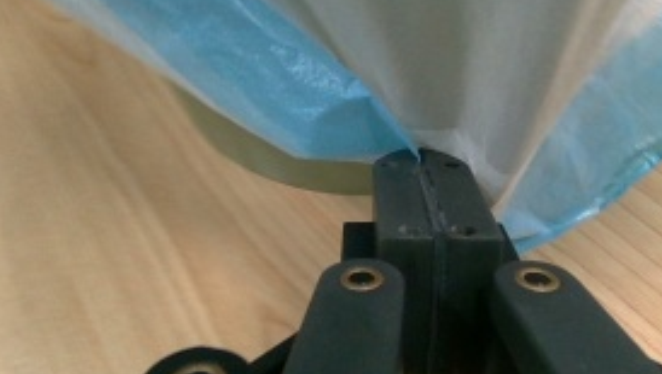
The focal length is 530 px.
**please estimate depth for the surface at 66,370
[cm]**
Maybe 14.3 cm.

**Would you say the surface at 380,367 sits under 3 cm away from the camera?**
no

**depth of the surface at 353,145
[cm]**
Looks like 13.1 cm.

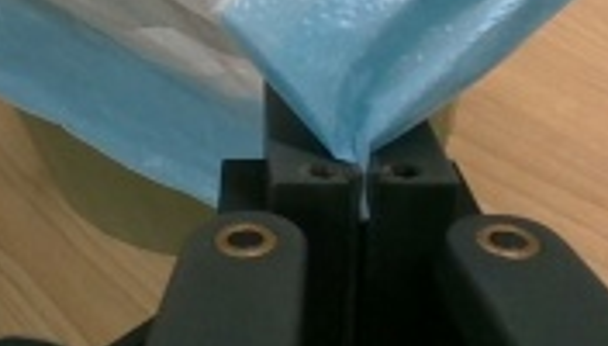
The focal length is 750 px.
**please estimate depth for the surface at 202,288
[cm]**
Maybe 6.6 cm.

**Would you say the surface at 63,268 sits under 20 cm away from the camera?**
no

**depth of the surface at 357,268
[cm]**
Looks like 8.5 cm.

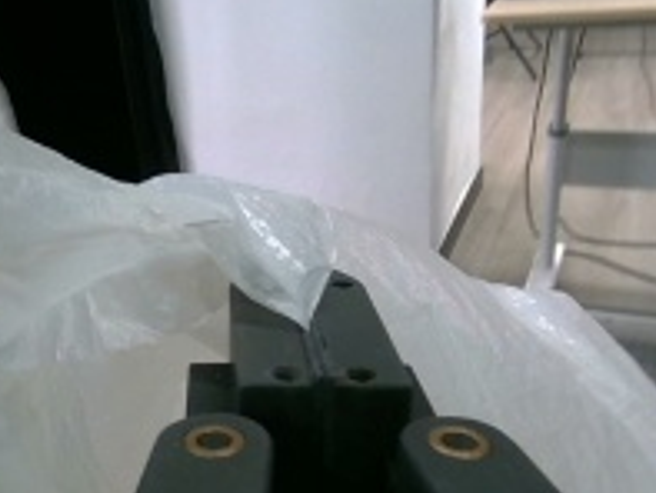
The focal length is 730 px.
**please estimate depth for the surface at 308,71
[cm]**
Maybe 182.4 cm.

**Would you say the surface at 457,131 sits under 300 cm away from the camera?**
yes

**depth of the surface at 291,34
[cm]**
Looks like 179.8 cm.

